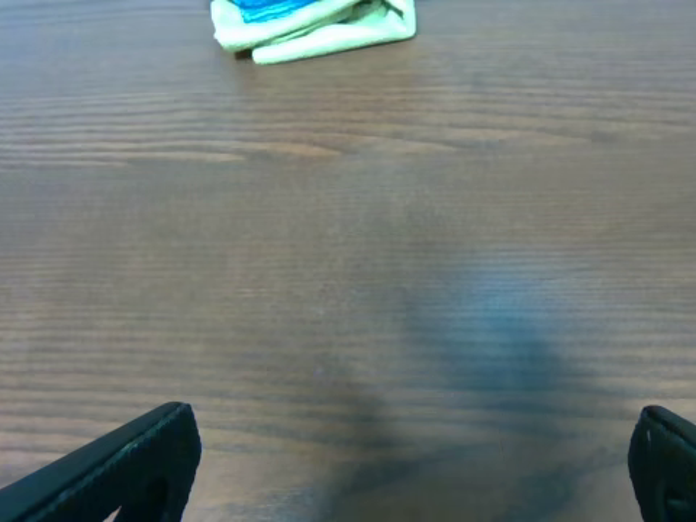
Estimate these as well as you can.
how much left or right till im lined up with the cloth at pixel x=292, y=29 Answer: 8.7 centimetres to the left.
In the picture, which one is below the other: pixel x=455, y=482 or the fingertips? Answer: Pixel x=455, y=482.
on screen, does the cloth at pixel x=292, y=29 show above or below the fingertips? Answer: Above.
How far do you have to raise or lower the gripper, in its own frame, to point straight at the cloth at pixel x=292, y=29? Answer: 7.4 centimetres up.
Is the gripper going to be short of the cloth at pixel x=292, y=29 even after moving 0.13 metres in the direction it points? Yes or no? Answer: Yes.
